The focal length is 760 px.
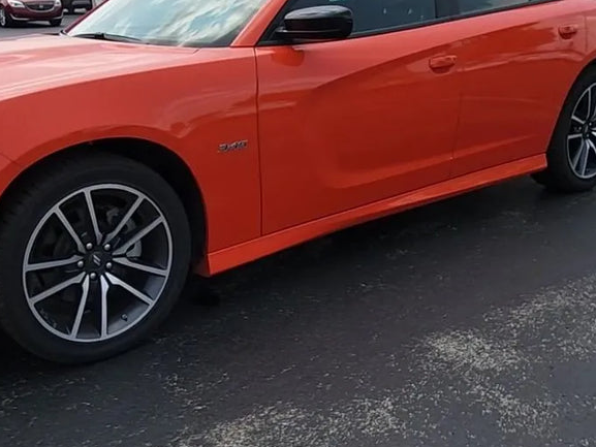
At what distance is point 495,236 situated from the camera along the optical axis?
428cm

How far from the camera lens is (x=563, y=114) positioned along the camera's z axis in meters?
4.59

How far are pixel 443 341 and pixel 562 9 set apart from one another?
7.60ft

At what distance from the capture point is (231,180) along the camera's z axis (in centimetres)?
307

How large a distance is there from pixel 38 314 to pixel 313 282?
54.8 inches

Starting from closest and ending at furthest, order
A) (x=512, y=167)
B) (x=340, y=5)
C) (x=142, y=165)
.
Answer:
1. (x=142, y=165)
2. (x=340, y=5)
3. (x=512, y=167)

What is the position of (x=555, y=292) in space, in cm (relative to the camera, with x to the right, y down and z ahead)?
(116, 31, 360)

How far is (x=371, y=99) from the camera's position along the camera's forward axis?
346cm

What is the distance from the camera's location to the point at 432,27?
375 centimetres

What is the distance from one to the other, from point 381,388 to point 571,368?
74 cm

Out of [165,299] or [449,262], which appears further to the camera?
[449,262]

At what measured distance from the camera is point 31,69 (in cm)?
289

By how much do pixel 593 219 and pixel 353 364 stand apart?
227cm

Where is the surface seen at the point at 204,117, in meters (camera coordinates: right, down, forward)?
(-0.36, -0.41, 2.93)

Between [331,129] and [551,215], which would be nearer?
[331,129]

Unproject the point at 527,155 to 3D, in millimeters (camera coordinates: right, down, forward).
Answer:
(1310, -394, 4489)

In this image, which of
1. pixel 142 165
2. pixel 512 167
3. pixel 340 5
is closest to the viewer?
pixel 142 165

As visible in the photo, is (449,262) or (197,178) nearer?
(197,178)

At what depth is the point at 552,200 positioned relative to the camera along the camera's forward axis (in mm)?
4882

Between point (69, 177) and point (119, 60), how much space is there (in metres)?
0.61

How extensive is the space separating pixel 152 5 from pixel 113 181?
1.34 m

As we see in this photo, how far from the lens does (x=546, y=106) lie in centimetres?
443

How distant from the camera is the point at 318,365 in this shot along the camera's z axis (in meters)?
2.92
